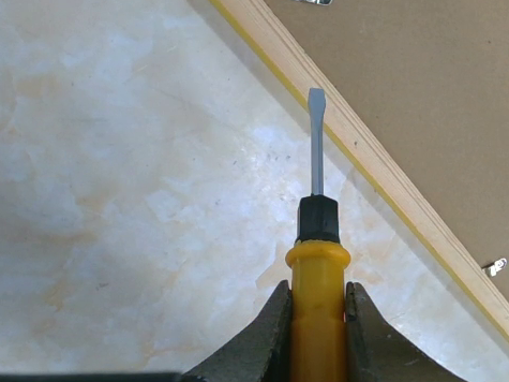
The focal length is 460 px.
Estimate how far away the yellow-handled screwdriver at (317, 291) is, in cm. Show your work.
True size ≈ 1.4 cm
Endpoints: (292, 291), (344, 291)
Size in the image = 344 − 292 = 52 px
Depth = focal length × true size / size in the image = 460 × 1.4 / 52 = 12.4 cm
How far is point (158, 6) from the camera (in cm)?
20.8
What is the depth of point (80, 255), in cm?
23.6
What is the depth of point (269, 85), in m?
0.232
